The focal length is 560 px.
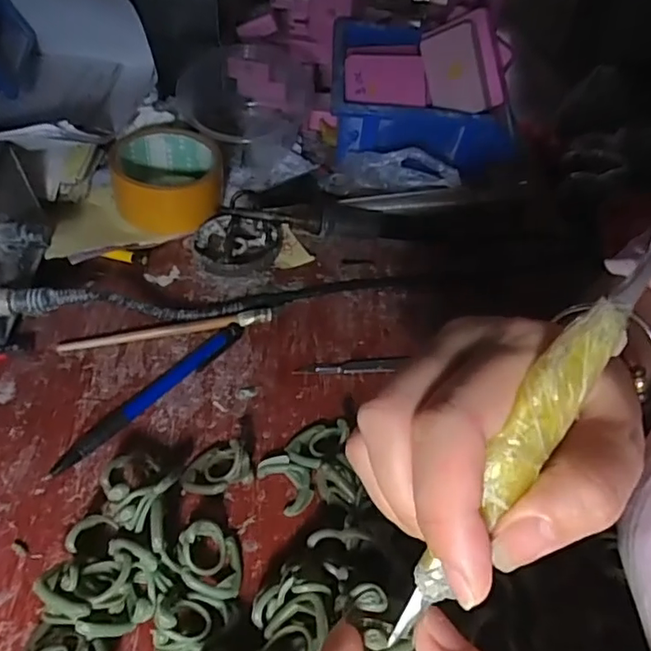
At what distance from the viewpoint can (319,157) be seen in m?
0.55

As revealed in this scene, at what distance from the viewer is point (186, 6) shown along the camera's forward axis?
1.572 feet

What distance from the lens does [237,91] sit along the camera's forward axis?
555 mm

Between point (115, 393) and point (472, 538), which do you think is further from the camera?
point (115, 393)

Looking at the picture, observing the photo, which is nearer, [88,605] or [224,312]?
[88,605]

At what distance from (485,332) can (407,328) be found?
22.2 centimetres

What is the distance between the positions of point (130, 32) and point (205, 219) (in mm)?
184

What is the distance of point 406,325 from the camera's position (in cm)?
40.4

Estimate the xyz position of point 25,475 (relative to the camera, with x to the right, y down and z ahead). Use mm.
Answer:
(-163, 81, 304)

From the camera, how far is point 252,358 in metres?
0.37

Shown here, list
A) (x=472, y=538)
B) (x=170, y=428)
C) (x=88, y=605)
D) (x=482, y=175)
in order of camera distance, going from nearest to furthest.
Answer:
1. (x=472, y=538)
2. (x=88, y=605)
3. (x=170, y=428)
4. (x=482, y=175)

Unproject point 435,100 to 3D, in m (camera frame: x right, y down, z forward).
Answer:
(0.096, -0.195, 0.487)

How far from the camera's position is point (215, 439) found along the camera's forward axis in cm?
32.7

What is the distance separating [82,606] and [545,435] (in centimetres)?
20.1

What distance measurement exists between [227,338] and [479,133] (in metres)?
0.29

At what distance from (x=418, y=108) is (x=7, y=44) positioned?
0.35 metres

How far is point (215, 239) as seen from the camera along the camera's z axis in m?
0.45

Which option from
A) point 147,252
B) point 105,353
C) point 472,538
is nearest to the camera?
point 472,538

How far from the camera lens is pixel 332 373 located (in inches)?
14.43

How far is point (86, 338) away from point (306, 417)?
157mm

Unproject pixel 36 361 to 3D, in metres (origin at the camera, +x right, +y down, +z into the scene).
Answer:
(-0.184, 0.023, 0.358)

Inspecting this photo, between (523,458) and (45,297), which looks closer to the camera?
(523,458)

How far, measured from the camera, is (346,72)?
48.0cm
